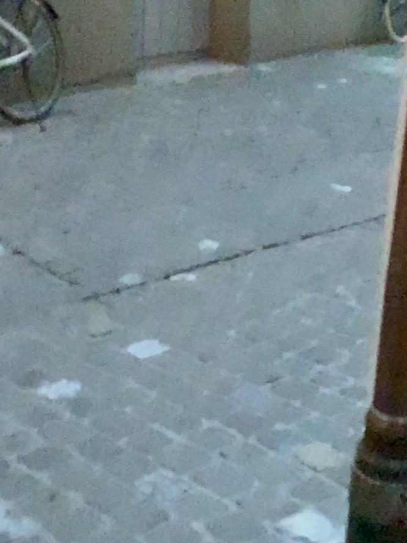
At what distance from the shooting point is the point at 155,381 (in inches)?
96.6

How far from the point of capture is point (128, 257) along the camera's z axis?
333cm

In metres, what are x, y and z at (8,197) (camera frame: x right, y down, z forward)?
(-0.77, -0.29, 3.80)

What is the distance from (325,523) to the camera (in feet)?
6.18

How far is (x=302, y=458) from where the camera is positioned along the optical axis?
6.90 feet

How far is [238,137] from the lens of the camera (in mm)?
4970

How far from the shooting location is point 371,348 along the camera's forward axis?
102 inches

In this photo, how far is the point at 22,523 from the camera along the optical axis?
184 centimetres

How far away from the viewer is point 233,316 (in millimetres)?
2882

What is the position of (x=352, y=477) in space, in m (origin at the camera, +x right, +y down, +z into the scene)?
(0.26, 0.35, 1.64)

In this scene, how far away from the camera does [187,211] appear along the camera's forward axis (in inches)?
151
